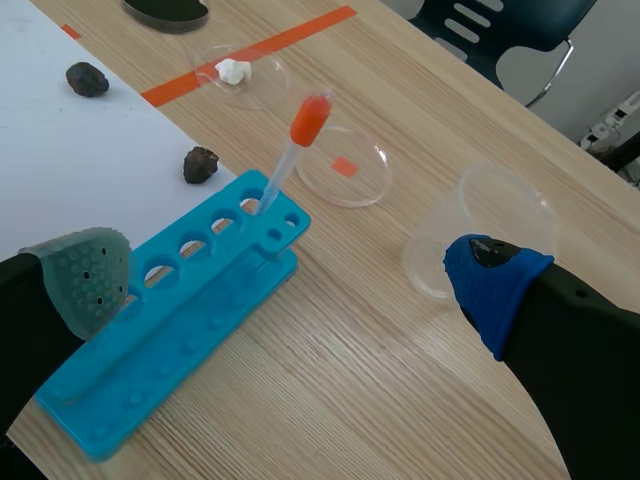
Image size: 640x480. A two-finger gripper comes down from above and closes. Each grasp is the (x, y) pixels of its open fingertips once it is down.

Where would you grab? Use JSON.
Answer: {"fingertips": [[208, 91], [257, 60]]}

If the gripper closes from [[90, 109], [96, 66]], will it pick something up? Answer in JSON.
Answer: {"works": true}

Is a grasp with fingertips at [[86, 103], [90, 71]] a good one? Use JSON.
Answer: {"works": true}

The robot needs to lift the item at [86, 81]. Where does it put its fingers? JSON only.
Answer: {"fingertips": [[79, 110], [95, 64]]}

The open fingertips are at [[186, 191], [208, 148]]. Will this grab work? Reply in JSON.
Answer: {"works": true}

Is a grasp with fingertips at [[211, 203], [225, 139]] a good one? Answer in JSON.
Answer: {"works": false, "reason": "slips"}

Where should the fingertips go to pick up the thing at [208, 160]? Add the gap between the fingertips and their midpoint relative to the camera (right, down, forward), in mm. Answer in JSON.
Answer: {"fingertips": [[169, 167], [231, 173]], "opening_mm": 47, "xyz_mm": [-98, -53, 307]}

